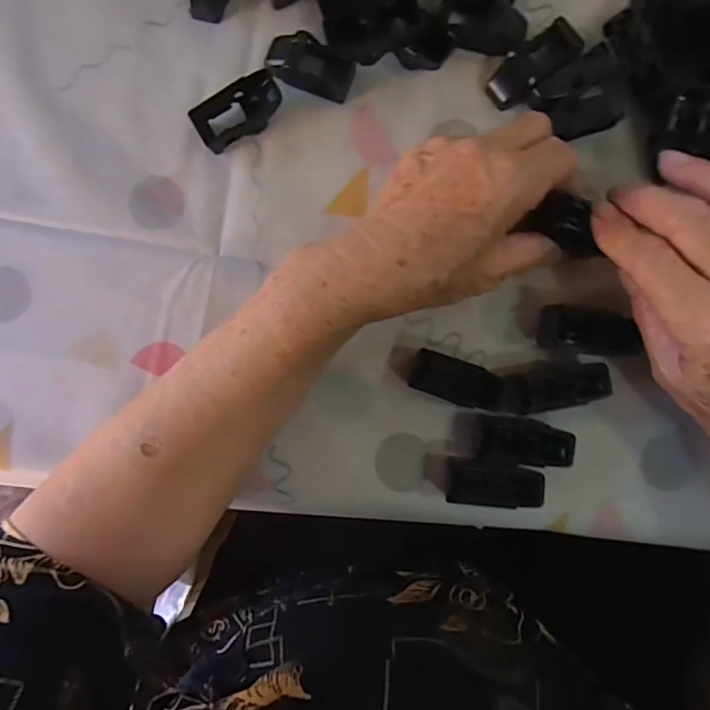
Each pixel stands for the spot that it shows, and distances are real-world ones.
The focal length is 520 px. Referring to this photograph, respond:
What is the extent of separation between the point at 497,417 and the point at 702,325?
0.101 m

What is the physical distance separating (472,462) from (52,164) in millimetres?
291

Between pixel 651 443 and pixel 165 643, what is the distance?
1.210 feet

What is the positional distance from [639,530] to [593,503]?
0.029 m

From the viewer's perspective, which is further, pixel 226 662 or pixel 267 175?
pixel 226 662

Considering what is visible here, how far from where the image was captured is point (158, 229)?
0.298 metres

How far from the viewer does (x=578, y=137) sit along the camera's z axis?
0.289m

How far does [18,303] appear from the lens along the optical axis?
0.300 metres

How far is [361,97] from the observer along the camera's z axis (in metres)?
0.297

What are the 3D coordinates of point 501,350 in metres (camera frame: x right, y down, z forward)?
(0.083, -0.002, 0.292)

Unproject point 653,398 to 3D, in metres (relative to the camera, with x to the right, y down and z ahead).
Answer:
(0.162, 0.024, 0.283)

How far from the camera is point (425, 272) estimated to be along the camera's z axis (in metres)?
0.233

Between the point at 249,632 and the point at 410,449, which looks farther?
the point at 249,632

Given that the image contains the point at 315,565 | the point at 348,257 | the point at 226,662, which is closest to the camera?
the point at 348,257

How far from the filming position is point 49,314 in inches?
11.80

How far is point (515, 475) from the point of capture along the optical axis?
27.5 centimetres

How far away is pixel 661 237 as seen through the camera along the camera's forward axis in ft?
0.778

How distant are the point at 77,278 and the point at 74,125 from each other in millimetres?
89

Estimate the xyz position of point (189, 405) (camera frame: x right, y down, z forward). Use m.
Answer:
(-0.075, 0.023, 0.237)

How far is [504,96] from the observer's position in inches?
11.40

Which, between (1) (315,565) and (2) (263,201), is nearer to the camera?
(2) (263,201)

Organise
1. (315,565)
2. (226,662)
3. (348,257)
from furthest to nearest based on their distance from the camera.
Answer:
(315,565) > (226,662) > (348,257)

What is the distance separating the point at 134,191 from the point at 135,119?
4.2 centimetres
